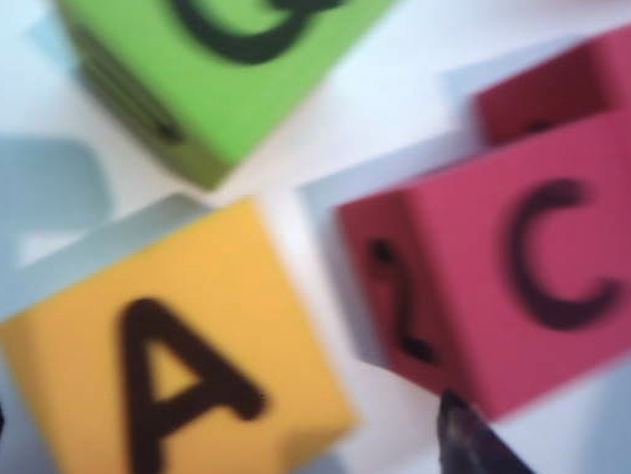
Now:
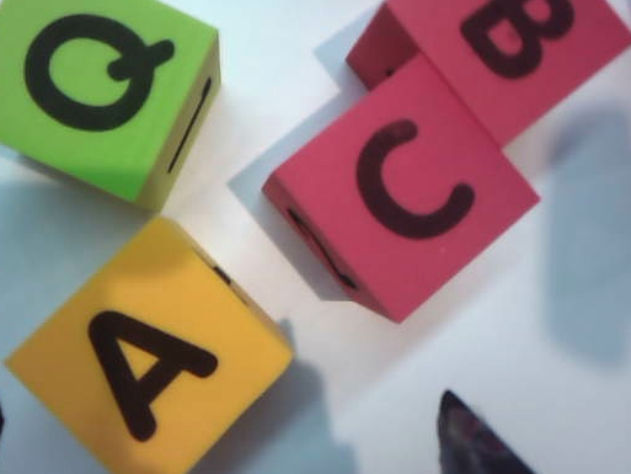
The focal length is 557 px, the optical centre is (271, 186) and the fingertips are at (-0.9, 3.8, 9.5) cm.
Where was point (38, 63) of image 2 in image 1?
out of view
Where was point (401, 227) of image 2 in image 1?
[536, 307]
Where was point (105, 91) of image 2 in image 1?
[246, 18]
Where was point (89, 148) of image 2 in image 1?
[203, 80]
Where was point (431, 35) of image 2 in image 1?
out of view
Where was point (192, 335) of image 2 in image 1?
[246, 362]
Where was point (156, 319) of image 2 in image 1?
[208, 328]
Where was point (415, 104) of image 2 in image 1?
[596, 166]
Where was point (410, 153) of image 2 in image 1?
[568, 222]
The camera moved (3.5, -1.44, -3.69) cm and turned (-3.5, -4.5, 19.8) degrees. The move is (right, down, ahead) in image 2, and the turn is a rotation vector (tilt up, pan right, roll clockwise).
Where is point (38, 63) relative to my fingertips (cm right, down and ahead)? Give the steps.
Match in image 1: out of view, so can't triangulate
Depth ≈ 13.8 cm
Right of the camera = (x − centre x) × depth / focal length = (38 − 271) × 13.8 / 557 = -5.8 cm
Down from the camera = (y − centre y) × depth / focal length = (63 − 186) × 13.8 / 557 = -3.0 cm
Offset = (right, down, depth) − fingertips = (-5.8, -3.0, 13.8) − (-0.9, 3.8, 9.5) = (-4.9, -6.8, 4.3) cm
If I closed now, would that point be between the fingertips? no
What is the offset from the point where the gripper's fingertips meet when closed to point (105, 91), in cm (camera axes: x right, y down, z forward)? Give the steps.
Match in image 1: (246, 18)
Lens distortion: small
Without the rotation = (246, 18) rotated by (3.5, 4.5, -19.8) degrees = (227, -7)
Parallax in x = 227 − 105 = 122 px
Pixels from centre = 227 − 271 = -44 px
Depth = (focal length × move right − pixels from centre × move ahead) / parallax = (557 × 3.5 − (-44) × (-3.69)) / 122 = (1949.5 − 162.36) / 122 = 1787.14 / 122 = 14.6 cm
Right of the camera = (x − centre x) × depth / focal length = (105 − 271) × 14.6 / 557 = -4.4 cm
Down from the camera = (y − centre y) × depth / focal length = (91 − 186) × 14.6 / 557 = -2.5 cm
Offset = (right, down, depth) − fingertips = (-4.4, -2.5, 14.6) − (-0.9, 3.8, 9.5) = (-3.5, -6.3, 5.1) cm
If I closed now, would that point be between the fingertips? no
